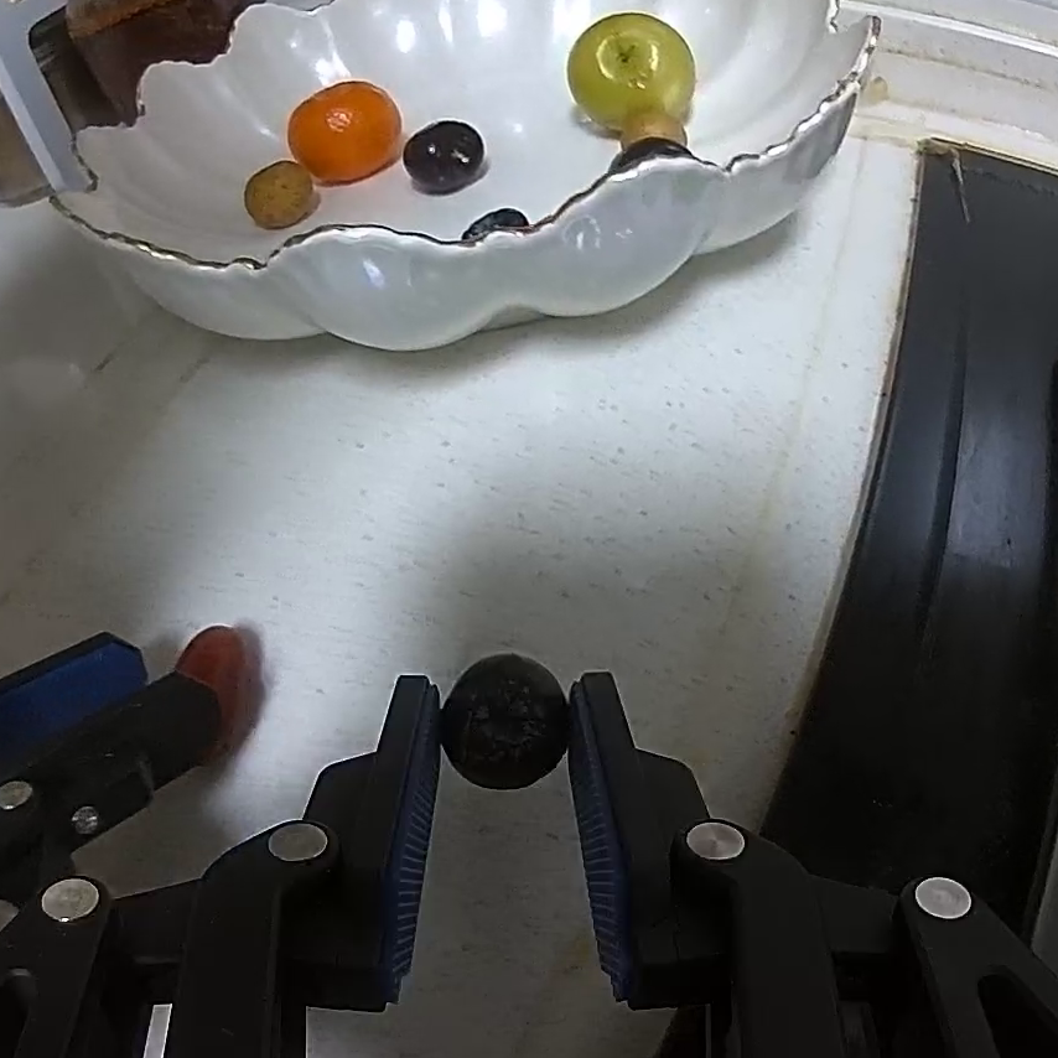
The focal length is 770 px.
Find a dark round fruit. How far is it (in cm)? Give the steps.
Position in the image: (506, 720)
Edges: (505, 653), (505, 789)
Apparent size = 789 − 653 = 136 px
Actual size ≈ 2.2 cm
Depth = focal length × actual size / apparent size = 770 × 2.2 / 136 = 12.5 cm
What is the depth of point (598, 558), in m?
0.168
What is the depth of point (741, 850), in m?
0.076
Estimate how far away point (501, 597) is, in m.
0.166
